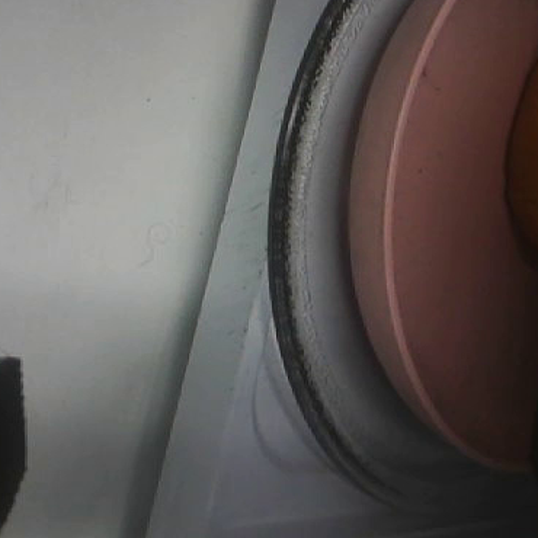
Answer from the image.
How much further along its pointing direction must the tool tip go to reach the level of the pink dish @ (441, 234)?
15.4 cm
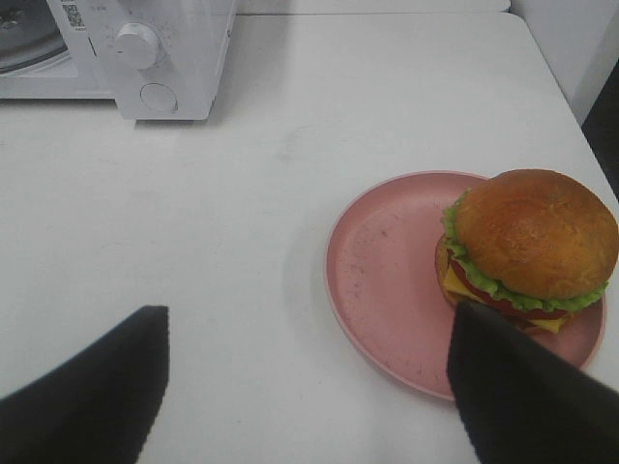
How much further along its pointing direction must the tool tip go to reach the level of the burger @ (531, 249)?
16.6 cm
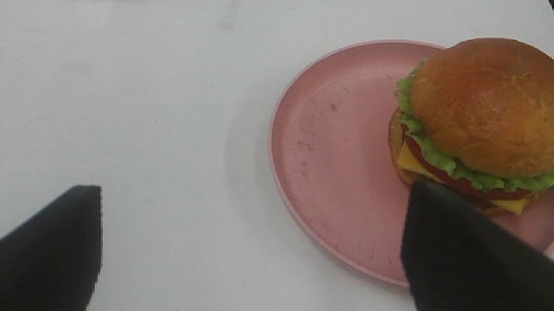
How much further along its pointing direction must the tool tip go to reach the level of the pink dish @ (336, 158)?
25.0 cm
